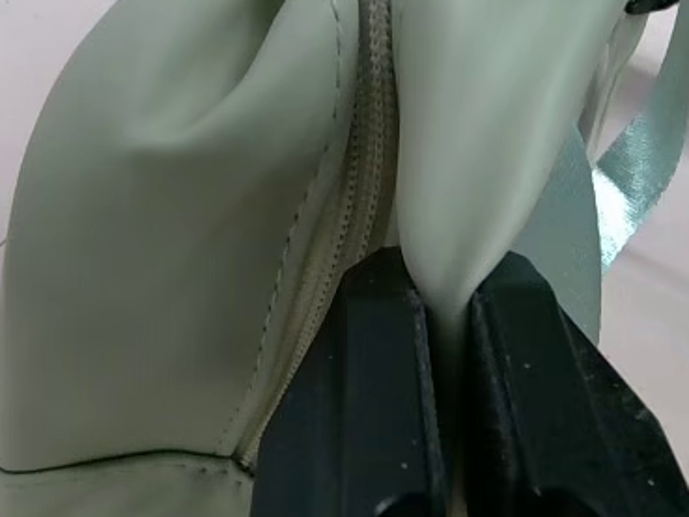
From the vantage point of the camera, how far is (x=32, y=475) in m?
0.13

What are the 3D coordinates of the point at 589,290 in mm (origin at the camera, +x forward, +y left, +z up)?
(118, -39, -5)

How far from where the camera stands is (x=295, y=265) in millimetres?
102

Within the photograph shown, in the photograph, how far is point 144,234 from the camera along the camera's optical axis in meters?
0.10

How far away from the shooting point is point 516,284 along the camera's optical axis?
7.7cm

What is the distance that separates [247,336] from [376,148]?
0.03m

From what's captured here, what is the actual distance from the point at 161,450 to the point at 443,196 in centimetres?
6.5

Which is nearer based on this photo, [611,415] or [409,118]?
[611,415]

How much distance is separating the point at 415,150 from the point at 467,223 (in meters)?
0.01

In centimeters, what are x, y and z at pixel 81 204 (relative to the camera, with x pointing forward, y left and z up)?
(10.0, 3.5, 0.7)

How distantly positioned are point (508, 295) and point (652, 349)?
0.717ft

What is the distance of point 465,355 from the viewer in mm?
78

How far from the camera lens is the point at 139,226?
100 millimetres

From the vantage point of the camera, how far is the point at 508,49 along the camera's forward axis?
0.281ft

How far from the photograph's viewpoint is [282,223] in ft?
0.33

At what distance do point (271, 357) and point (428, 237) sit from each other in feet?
0.12

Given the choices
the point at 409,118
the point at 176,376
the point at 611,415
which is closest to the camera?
the point at 611,415

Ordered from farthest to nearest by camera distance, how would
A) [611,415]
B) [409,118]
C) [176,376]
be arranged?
[176,376], [409,118], [611,415]

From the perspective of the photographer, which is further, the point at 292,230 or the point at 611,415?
the point at 292,230

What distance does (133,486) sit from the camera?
12.3 centimetres

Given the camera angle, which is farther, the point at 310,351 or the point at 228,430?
the point at 228,430

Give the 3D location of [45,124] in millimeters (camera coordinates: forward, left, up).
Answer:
(103, 42, 19)

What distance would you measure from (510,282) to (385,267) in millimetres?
14
